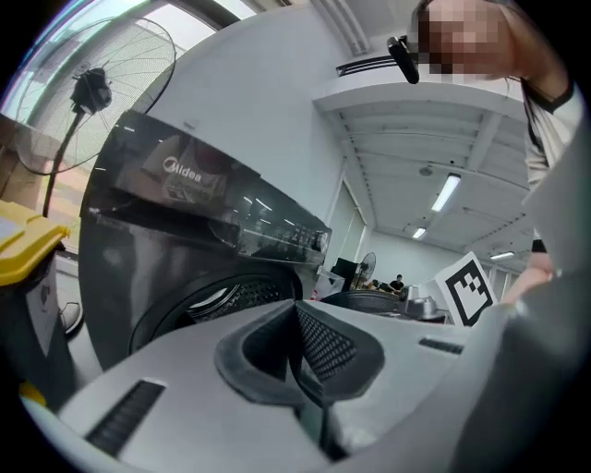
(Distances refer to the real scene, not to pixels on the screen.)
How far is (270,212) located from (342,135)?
7.215 feet

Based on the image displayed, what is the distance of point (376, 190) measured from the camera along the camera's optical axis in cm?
309.1

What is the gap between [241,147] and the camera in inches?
35.07

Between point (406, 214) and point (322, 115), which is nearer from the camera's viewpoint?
point (322, 115)

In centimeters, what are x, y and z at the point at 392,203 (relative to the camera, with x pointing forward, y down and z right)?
(329.7, -85.3, 269.6)

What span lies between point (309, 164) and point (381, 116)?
3.902ft

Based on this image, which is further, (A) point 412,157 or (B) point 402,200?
(B) point 402,200

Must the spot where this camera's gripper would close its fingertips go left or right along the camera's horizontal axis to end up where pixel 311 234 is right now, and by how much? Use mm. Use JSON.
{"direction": "right", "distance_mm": 41}

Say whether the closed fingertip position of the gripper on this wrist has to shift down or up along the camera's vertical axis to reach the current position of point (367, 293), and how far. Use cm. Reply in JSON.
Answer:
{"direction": "down", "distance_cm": 11.2}

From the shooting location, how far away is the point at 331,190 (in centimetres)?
205.0

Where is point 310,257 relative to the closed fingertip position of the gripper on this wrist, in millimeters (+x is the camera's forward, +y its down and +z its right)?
(290, 11, 42)

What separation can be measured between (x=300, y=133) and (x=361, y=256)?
16.197 ft

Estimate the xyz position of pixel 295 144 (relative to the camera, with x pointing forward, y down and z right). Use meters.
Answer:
(1.277, -0.919, 0.024)

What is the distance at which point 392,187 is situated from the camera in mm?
2679

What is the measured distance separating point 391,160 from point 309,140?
160.0cm

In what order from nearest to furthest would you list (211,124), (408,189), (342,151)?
(211,124), (342,151), (408,189)

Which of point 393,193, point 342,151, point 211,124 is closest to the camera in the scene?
point 211,124

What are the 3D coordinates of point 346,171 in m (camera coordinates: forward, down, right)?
(2.409, -1.199, 0.998)

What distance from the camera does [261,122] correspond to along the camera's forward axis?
3.075 ft

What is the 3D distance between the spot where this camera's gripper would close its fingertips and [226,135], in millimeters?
1101

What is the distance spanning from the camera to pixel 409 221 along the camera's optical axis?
3751 millimetres

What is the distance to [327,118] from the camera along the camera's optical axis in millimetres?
1530

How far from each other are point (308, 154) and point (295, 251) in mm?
1485

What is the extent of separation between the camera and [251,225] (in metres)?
0.226

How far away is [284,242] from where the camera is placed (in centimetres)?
29.8

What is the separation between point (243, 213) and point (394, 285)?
5.727 meters

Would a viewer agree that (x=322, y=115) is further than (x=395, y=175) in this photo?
No
